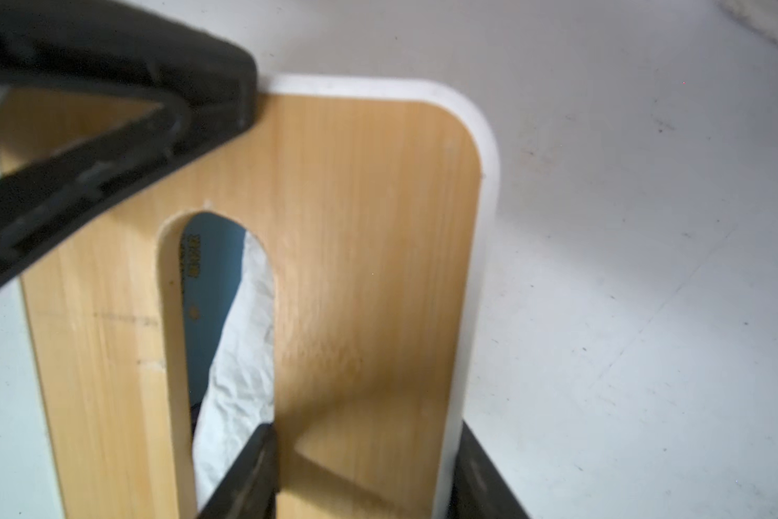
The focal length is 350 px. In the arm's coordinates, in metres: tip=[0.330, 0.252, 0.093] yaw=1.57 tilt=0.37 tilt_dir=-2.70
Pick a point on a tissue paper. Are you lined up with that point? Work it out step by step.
Tissue paper: at (238, 349)
Going straight down, the gripper lands at: (358, 443)
Offset right in the picture ≈ -0.038 m
Offset up in the picture ≈ 0.018 m
Picture right, in the arm's axes = (cos(yaw), sin(yaw)) = (cos(1.57), sin(1.57)) = (0.001, 1.000)
Picture up, in the arm's axes = (-sin(yaw), cos(yaw)) = (-1.000, 0.001)
Move = offset right * picture right + offset up * picture up = -0.038 * (0.001, 1.000) + 0.018 * (-1.000, 0.001) = (-0.018, -0.038) m
Target = tip + move = (0.330, 0.252) + (-0.018, -0.038) = (0.312, 0.214) m
Length of the move = sqrt((-0.018)^2 + (-0.038)^2) = 0.042 m
Lined up (within 0.02 m)? 0.042 >= 0.02, so no
